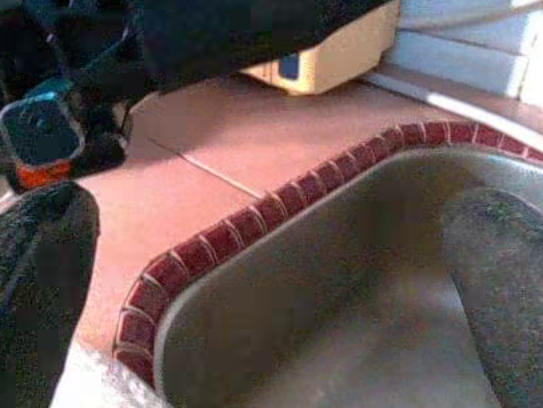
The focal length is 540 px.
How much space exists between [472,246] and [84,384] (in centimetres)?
13.9

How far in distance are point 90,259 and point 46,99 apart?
0.029m

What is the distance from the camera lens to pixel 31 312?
70mm

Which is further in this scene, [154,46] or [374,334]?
[374,334]

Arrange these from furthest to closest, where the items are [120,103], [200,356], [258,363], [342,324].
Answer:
[342,324], [258,363], [200,356], [120,103]

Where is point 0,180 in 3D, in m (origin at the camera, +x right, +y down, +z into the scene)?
(-0.060, -0.005, 0.113)

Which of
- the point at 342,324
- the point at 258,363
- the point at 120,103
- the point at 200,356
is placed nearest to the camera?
the point at 120,103

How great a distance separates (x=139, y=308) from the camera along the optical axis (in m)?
0.245

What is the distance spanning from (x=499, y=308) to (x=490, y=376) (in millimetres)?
12

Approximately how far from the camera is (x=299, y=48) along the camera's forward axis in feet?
0.336

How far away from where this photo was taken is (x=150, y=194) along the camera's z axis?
320 mm

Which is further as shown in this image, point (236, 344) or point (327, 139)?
point (327, 139)

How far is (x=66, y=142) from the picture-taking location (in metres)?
0.097

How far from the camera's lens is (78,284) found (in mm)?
87

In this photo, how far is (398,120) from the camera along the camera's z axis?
41.8 centimetres

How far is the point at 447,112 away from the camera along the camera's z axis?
0.432 meters

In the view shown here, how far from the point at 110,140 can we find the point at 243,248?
0.647 ft

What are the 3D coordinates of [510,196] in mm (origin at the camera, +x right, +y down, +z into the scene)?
(39, -1, 91)

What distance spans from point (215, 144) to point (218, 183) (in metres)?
0.050

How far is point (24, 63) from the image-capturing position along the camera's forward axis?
9.4cm

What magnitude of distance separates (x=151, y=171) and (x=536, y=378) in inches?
11.52

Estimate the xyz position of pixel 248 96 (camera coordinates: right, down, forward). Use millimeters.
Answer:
(-20, -90, 440)
